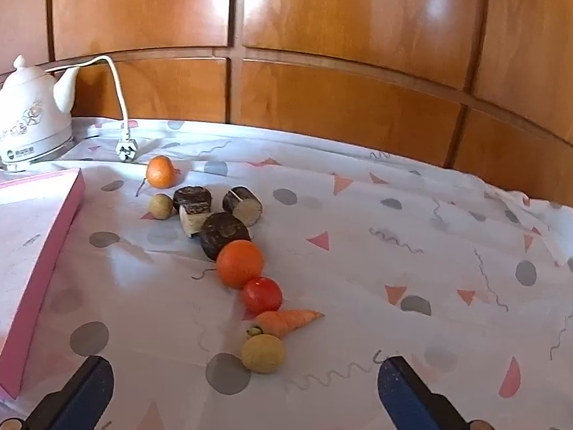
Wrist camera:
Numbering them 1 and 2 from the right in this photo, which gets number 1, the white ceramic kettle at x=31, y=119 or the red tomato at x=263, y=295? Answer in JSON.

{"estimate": "the red tomato"}

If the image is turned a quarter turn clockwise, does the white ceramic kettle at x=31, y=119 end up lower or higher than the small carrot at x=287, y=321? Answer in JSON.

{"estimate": "higher"}

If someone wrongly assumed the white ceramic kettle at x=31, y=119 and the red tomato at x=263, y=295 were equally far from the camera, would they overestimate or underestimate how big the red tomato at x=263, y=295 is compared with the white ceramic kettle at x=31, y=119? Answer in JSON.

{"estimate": "overestimate"}

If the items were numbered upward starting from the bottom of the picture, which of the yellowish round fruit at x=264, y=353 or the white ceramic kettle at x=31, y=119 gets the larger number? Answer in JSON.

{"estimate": "the white ceramic kettle"}

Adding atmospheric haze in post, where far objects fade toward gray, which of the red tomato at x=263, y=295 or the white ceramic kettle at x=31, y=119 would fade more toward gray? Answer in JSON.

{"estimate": "the white ceramic kettle"}

